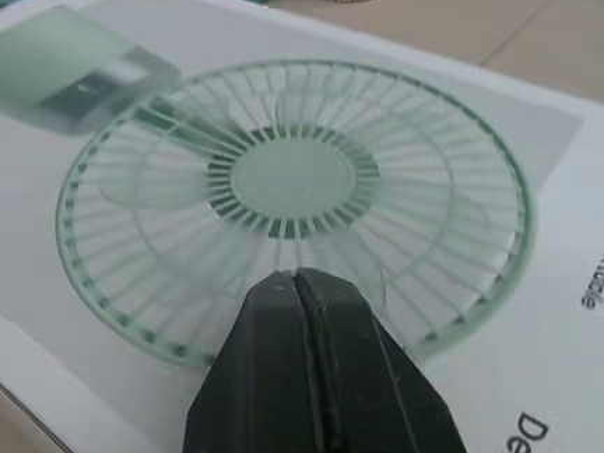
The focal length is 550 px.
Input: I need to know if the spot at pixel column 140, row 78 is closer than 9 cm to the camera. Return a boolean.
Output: false
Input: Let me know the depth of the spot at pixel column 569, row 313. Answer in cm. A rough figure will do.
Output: Around 11 cm.
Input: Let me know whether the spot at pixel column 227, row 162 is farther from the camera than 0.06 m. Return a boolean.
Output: true
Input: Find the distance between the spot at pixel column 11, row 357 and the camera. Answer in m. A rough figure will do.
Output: That's 0.10 m.
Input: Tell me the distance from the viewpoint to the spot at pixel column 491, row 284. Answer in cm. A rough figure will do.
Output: It's 11 cm away.
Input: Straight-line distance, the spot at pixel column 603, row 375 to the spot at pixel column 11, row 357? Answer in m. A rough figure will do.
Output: It comes to 0.11 m.
